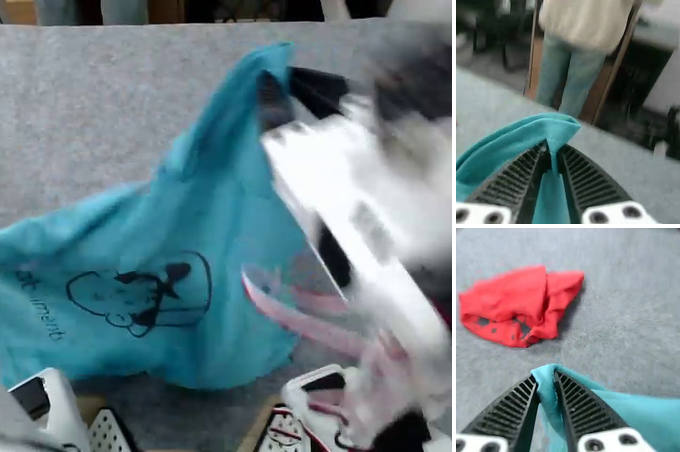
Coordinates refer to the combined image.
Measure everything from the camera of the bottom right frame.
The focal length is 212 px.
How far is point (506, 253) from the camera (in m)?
0.440
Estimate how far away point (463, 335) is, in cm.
37.0
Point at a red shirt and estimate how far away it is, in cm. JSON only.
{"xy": [520, 305], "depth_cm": 32.7}
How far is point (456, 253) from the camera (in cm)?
45.4
